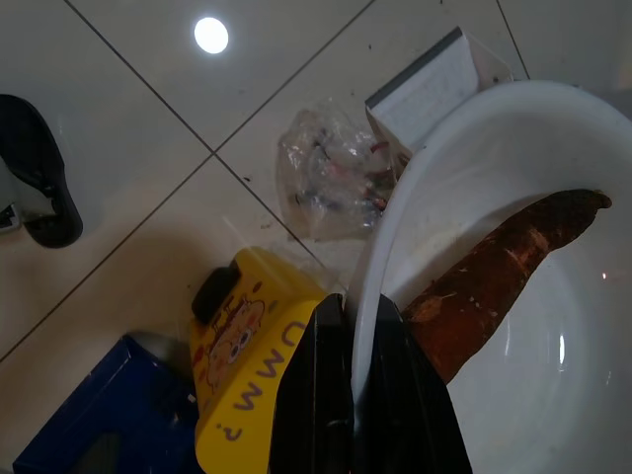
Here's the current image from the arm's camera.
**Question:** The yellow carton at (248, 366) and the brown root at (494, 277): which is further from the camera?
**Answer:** yellow carton

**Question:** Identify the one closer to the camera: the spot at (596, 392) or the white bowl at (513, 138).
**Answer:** white bowl at (513, 138)

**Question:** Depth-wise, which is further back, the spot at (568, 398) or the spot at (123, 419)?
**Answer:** spot at (123, 419)

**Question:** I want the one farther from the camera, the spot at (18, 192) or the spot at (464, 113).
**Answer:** spot at (18, 192)

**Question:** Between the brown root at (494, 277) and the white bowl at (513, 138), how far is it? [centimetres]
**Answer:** 4.4

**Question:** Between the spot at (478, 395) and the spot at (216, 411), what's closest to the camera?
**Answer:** spot at (478, 395)

